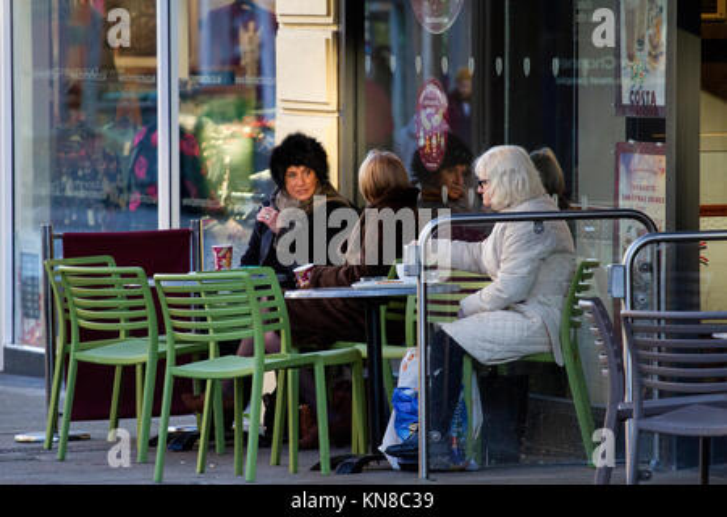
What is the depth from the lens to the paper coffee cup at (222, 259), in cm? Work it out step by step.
Opposite edges: (222, 244), (222, 270)
Physical span across the line of sight ≈ 13.4 cm
Apparent span = 270 − 244 = 26 px
Focal length ≈ 3890 px
Distance = focal length × physical span / apparent span = 3890 × 13.4 / 26 = 2004.8 cm
